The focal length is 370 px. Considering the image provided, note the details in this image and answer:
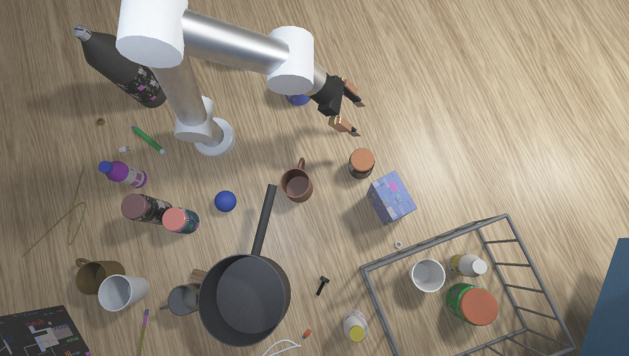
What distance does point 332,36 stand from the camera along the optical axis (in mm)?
1068

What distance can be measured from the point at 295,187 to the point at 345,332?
0.38 meters

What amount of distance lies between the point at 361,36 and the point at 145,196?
2.379 feet

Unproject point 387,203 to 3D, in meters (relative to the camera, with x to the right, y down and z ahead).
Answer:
(0.157, 0.055, 0.794)

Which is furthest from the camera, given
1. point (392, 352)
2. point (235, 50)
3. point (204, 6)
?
point (204, 6)

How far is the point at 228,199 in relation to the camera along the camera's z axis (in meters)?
0.94

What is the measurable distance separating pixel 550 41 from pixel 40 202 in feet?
4.86

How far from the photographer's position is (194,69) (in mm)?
1079

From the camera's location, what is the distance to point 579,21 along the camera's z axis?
102.4 cm

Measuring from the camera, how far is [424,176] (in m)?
0.97

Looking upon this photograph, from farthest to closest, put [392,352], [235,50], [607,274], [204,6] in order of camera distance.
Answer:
[204,6] → [392,352] → [607,274] → [235,50]

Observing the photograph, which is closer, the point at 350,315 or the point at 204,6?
the point at 350,315

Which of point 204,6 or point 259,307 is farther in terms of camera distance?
point 204,6

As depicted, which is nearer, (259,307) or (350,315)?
(350,315)

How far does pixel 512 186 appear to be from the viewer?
37.27 inches

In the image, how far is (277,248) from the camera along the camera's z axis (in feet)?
3.14

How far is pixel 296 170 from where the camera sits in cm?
92.3

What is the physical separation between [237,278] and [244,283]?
2.2 cm

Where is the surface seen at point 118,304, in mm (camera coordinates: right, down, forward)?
(-475, 306, 894)

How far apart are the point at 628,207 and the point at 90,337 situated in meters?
1.40

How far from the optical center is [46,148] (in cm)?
106.1

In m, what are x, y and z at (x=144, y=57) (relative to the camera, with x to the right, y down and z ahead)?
(-0.236, -0.167, 0.511)

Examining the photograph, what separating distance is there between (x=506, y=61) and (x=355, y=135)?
0.51m
